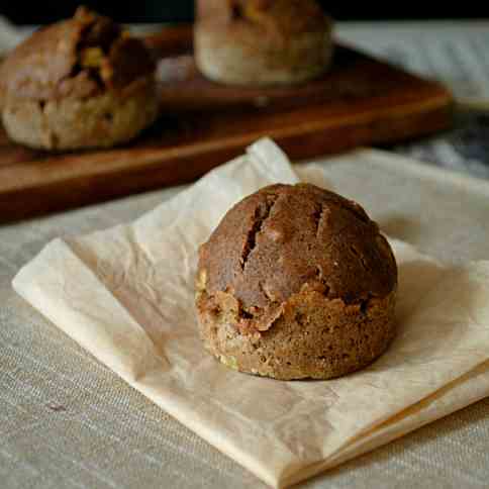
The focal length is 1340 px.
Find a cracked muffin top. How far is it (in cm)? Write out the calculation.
Position in the image: (295, 251)
Opposite edges: (200, 253), (390, 249)
Apparent size = sqrt((390 - 200)^2 + (253 - 249)^2) = 190 px
Physical size: about 6.8 cm
Depth = focal length * physical size / apparent size = 1340 * 6.8 / 190 = 48.0 cm
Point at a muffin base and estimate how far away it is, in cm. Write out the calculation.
Position in the image: (300, 336)
Opposite edges: (201, 336), (393, 332)
Apparent size = sqrt((393 - 201)^2 + (336 - 332)^2) = 192 px
Physical size: about 6.8 cm
Depth = focal length * physical size / apparent size = 1340 * 6.8 / 192 = 47.5 cm
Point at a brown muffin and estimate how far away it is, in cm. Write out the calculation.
Position in the image: (297, 285)
Opposite edges: (198, 281), (394, 291)
Apparent size = sqrt((394 - 198)^2 + (291 - 281)^2) = 196 px
Physical size: about 7.0 cm
Depth = focal length * physical size / apparent size = 1340 * 7.0 / 196 = 47.9 cm
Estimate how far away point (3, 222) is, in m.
0.62
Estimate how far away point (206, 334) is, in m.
0.48
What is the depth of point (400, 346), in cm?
48.7
